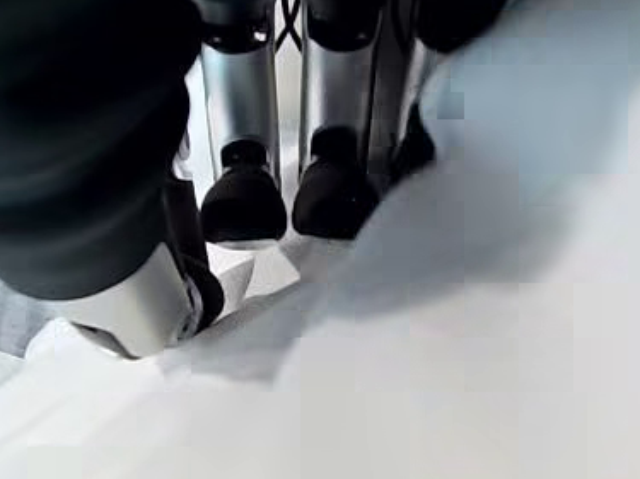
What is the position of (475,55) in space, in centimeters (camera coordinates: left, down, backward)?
(-3.4, -4.1, -12.8)

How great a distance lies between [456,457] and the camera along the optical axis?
0.321 feet

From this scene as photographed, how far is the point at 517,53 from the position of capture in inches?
4.86

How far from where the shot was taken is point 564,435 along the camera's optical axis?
0.095 m

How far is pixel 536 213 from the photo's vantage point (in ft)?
0.385

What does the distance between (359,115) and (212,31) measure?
0.036 meters

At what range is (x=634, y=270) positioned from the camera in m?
0.105

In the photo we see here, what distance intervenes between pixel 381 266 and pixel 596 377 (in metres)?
0.047

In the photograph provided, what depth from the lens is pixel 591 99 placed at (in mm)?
116

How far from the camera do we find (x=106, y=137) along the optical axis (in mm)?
66

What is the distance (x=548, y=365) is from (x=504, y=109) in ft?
0.186

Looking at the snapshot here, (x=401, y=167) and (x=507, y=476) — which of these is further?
(x=401, y=167)

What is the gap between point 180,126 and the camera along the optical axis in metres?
0.081

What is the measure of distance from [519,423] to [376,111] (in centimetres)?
7.1

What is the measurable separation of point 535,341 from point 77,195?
0.279 feet

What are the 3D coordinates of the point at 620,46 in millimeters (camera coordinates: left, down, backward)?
(-58, -37, -115)

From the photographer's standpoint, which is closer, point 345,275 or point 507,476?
point 507,476

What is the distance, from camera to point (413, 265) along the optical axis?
0.120 meters

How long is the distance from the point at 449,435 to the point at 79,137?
3.18 inches

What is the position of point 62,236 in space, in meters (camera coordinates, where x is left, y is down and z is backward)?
(0.036, -0.001, -0.074)
